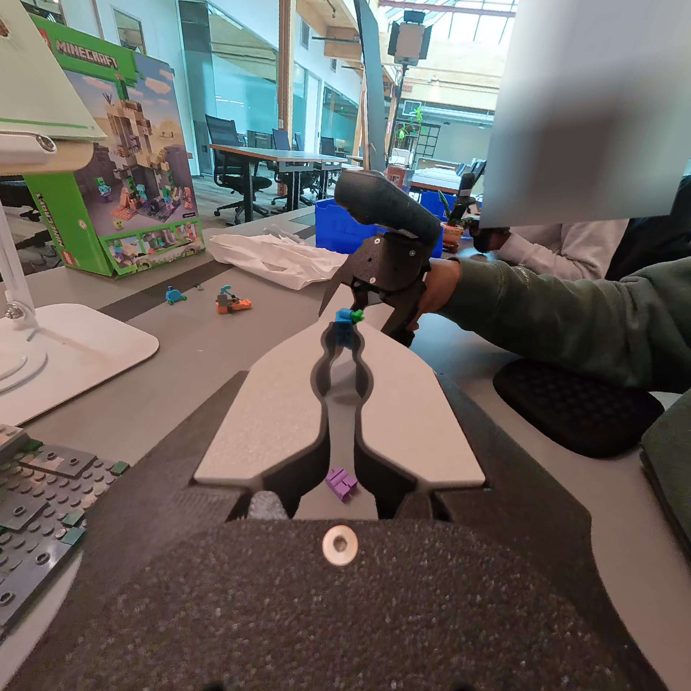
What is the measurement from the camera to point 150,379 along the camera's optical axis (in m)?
0.269

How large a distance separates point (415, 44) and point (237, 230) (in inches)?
112.02

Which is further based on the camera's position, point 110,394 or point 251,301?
point 251,301

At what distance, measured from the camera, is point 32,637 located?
0.130 m

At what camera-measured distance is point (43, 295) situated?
36.0 cm

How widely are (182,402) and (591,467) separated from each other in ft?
1.186

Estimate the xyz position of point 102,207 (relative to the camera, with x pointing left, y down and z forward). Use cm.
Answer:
(31.8, -18.0, 37.9)

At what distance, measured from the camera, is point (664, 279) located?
0.288 metres

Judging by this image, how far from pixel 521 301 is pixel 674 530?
219 millimetres

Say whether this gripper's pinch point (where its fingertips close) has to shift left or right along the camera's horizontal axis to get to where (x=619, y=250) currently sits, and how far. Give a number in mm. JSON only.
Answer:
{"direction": "right", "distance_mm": 749}

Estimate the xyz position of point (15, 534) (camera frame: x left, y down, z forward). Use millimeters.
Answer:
(179, 102, 157)

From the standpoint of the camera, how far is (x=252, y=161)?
121.75 inches

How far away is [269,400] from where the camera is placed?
0.083m

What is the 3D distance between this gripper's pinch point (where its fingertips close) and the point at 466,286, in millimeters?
226

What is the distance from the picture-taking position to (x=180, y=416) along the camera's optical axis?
0.239 m

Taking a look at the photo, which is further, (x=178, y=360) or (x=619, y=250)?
(x=619, y=250)

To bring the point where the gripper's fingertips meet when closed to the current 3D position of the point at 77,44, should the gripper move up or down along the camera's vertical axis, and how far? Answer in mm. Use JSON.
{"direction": "up", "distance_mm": 324}

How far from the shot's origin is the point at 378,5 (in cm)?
470.3

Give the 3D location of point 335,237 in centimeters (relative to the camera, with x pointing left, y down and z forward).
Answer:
(2.2, -24.4, 65.5)

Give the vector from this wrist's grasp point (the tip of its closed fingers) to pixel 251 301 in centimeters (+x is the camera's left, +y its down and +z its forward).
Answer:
(13.5, -5.5, 27.7)

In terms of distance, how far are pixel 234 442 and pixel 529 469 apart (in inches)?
2.74

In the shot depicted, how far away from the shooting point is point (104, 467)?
7.56 inches

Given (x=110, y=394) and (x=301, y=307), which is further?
(x=301, y=307)

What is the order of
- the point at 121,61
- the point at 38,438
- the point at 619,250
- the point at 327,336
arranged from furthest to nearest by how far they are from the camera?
the point at 619,250 → the point at 121,61 → the point at 38,438 → the point at 327,336

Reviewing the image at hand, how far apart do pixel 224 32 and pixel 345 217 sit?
651.3 cm

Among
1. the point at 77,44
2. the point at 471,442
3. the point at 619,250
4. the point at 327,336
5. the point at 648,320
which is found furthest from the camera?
the point at 619,250

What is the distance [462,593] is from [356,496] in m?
0.175
